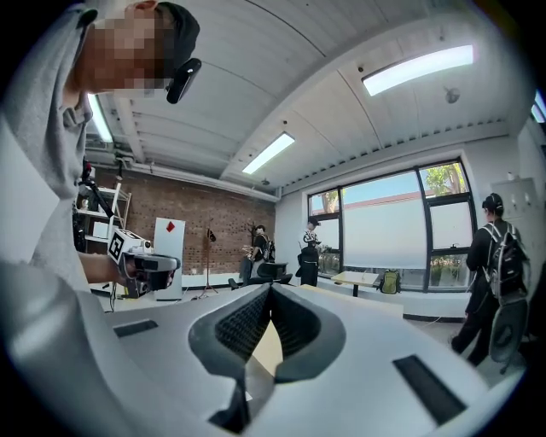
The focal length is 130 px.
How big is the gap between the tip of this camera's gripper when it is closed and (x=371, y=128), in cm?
243.9

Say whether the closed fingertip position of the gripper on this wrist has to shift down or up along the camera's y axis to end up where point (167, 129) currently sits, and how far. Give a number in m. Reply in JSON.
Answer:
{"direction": "up", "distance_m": 1.548}

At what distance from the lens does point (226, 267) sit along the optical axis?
119.31 inches

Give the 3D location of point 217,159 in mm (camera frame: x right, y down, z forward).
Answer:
(-1066, -1198, 2256)

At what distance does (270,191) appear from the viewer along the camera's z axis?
411.8 cm

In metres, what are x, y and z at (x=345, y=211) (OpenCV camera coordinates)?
(1.666, -0.219, 2.738)

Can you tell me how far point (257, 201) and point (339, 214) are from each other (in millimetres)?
2317

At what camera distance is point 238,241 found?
3.311 m

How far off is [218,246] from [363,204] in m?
3.457

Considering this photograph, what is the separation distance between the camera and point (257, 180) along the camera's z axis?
3.491 m

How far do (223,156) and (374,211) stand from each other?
3.272 meters

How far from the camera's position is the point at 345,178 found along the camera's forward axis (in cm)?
246.1

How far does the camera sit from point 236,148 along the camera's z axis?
2.155m

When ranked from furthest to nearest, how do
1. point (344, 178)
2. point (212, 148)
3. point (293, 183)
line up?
point (293, 183) > point (344, 178) > point (212, 148)

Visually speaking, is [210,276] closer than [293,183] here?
Yes

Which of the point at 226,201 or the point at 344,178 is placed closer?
the point at 344,178

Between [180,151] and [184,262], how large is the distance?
2.356m

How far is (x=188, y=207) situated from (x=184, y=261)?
1.221 meters

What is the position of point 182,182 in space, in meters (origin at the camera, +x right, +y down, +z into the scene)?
(-2.116, -0.900, 2.580)

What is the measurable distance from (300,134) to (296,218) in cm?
212.8

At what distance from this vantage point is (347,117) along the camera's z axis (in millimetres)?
1332

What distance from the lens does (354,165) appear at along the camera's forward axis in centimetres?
220.0

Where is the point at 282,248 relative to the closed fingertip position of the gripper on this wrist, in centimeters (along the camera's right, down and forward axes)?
(30.0, 77.2, 361.0)

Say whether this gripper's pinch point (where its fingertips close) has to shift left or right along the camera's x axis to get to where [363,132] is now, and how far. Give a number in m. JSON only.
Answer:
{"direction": "right", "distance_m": 1.421}

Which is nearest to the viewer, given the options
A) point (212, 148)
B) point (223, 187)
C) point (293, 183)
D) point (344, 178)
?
point (212, 148)

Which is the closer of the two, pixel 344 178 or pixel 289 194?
pixel 344 178

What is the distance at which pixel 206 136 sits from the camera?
1815mm
